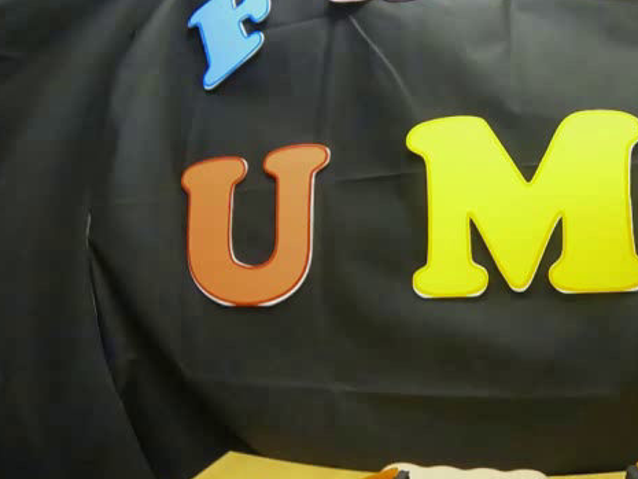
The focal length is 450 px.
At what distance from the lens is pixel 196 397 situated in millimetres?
795

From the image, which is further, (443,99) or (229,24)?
(229,24)

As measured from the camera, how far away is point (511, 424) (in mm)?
547

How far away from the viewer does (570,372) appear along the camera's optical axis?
50.1 cm

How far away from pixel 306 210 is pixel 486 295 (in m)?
0.315

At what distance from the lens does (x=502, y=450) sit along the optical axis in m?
0.553

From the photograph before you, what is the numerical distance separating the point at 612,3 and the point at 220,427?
43.86 inches

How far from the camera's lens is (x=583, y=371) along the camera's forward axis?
0.493 m

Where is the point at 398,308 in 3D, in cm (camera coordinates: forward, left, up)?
(61.4, -11.3, -11.2)

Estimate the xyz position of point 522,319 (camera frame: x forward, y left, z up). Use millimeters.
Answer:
(534, -273, -124)

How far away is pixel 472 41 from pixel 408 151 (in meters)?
0.227

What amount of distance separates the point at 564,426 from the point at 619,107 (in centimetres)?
55.3

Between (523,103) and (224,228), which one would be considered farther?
(224,228)

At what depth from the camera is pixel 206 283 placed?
2.546 feet

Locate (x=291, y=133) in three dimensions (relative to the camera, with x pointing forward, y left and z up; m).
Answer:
(0.724, 0.059, 0.196)

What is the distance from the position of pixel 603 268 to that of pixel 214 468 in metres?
0.776

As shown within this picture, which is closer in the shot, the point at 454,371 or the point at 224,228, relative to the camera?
the point at 454,371

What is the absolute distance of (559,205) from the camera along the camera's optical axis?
0.512 meters

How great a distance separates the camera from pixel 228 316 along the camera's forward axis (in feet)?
2.461

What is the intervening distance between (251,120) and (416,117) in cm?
31.0

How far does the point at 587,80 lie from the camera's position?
507mm
